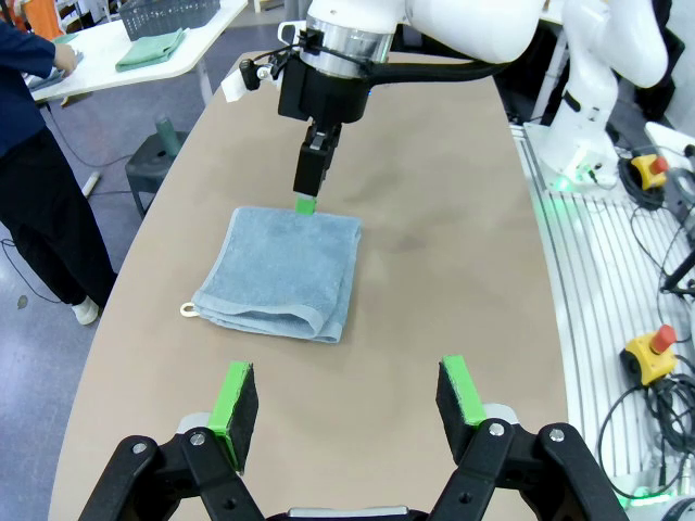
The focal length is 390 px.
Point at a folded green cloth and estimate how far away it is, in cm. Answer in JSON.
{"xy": [150, 49], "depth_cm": 88.7}
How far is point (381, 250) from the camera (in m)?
0.519
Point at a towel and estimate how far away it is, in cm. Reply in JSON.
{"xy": [277, 272], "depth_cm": 49.7}
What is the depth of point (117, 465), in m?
0.081
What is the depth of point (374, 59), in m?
0.344
